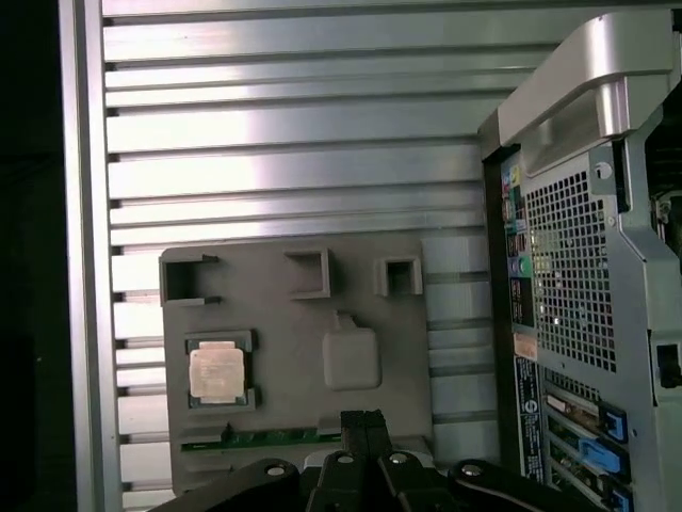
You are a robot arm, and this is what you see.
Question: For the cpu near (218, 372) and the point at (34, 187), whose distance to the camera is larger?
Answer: the point at (34, 187)

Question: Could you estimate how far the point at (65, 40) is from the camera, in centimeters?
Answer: ~36.4 cm

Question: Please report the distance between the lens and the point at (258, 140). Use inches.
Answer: ~14.3 in

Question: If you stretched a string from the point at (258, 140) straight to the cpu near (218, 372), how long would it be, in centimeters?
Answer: ~19.6 cm

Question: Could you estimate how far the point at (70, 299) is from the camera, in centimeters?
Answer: ~35.5 cm

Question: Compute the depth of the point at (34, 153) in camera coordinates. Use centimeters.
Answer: ~117.4 cm

